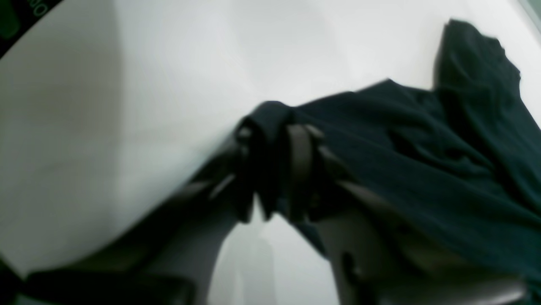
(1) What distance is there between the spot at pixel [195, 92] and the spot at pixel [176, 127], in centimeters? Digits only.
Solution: 3.1
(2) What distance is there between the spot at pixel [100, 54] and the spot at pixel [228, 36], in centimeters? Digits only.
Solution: 9.7
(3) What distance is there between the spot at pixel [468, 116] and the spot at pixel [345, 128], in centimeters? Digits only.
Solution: 15.3
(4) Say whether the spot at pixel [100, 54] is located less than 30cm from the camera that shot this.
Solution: Yes
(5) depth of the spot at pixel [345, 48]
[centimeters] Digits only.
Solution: 23.0
